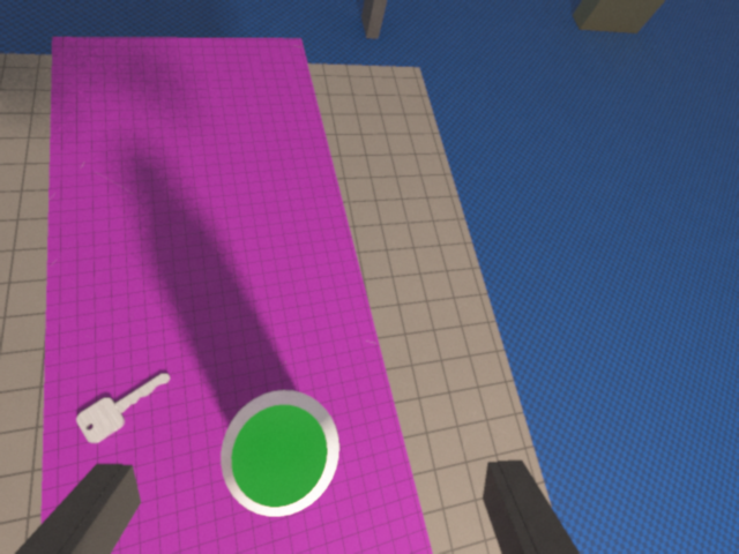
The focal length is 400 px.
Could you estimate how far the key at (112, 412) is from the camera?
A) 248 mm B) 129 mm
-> A
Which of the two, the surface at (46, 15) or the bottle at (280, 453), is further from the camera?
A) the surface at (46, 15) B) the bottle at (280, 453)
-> A
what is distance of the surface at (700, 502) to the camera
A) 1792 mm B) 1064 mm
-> B
